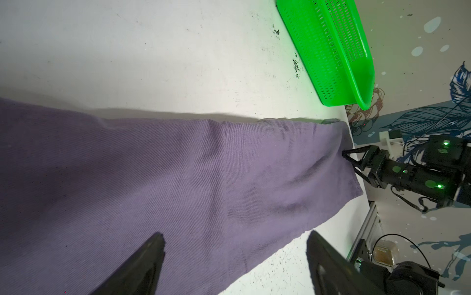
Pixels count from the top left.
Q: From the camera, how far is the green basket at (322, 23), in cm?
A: 35.1
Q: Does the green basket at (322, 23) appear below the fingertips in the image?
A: no
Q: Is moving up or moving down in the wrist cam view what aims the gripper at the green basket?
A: up
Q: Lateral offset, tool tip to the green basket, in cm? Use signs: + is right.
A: +18.9
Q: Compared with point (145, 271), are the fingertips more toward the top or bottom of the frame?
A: top
